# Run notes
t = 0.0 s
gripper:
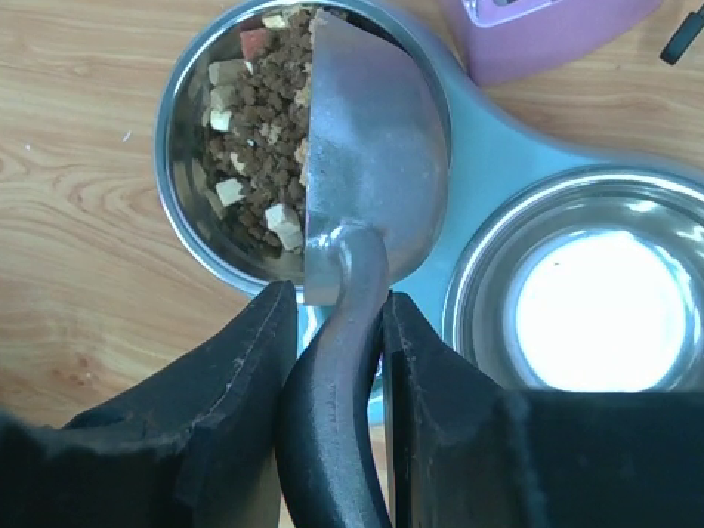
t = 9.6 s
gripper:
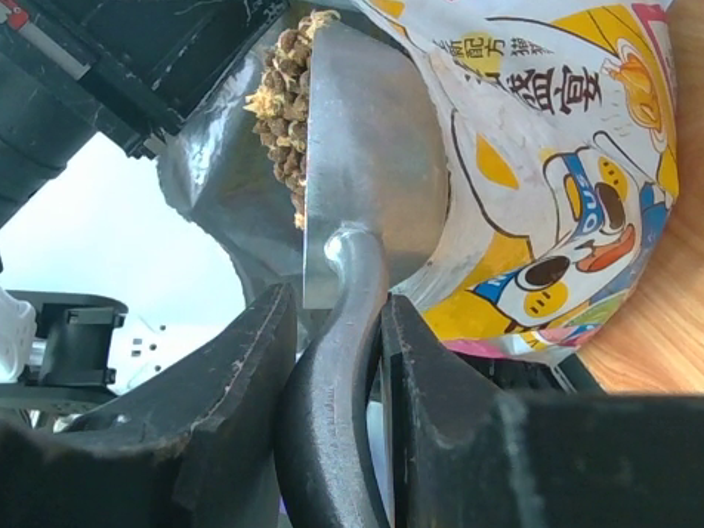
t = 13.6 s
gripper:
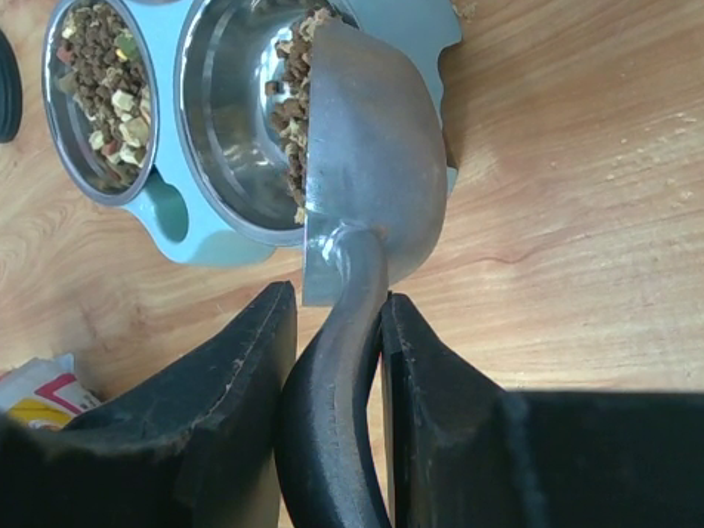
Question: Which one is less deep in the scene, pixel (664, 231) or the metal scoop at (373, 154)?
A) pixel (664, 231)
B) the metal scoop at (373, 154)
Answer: B

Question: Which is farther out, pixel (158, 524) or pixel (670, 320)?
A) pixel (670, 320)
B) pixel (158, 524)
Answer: A

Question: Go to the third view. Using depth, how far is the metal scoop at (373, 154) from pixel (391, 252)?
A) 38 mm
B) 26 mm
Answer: B

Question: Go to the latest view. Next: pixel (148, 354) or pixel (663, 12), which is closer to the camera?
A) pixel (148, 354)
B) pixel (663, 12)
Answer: B

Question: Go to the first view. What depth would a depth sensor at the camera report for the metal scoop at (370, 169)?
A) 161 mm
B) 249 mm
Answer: A

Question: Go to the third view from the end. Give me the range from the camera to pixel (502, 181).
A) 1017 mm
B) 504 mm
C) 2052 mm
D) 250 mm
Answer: D

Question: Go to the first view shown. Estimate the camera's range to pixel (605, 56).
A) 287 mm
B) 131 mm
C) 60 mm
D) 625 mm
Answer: A

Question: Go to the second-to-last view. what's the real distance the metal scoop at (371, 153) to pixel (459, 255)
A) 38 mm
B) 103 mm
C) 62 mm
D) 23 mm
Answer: C

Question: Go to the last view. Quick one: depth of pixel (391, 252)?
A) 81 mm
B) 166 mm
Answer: B

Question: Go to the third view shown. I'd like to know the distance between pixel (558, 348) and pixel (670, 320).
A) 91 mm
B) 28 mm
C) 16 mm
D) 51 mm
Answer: D

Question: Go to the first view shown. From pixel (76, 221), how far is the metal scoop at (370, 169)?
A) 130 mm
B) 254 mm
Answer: B

